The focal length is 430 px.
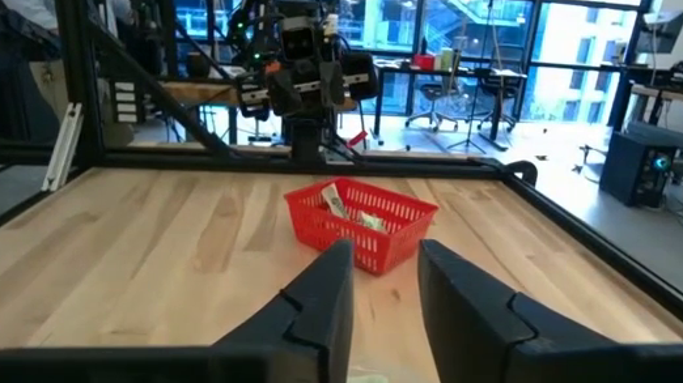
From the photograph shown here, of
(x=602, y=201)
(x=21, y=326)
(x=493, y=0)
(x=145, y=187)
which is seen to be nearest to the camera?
(x=21, y=326)

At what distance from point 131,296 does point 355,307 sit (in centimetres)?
20.7

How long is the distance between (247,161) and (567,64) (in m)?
4.549

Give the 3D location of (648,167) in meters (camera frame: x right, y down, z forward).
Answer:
(2.123, -0.163, 2.860)

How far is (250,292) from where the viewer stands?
415 millimetres

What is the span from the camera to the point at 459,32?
13.795ft

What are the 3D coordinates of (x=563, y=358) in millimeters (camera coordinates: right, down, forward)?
(26, 20, 50)

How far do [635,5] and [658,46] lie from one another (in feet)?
4.003

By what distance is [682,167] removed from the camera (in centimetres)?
296.7

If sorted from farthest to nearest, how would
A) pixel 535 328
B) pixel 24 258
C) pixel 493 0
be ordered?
pixel 493 0
pixel 24 258
pixel 535 328

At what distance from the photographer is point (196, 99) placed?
1.708m

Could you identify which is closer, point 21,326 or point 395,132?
point 21,326

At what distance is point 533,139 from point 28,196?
14.748 ft

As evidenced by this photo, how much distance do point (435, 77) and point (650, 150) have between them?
203.9 cm

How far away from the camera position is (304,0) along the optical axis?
1.883 ft

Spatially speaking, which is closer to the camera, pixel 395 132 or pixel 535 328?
pixel 535 328

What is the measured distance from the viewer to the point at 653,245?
2408 millimetres

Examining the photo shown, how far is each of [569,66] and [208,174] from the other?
4608mm

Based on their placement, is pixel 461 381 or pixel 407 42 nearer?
pixel 461 381

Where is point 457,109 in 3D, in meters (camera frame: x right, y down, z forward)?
(1.188, -0.845, 4.335)

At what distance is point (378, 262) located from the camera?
17.43 inches

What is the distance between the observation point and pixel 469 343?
0.075 meters

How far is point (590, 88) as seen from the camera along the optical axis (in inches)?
171.47
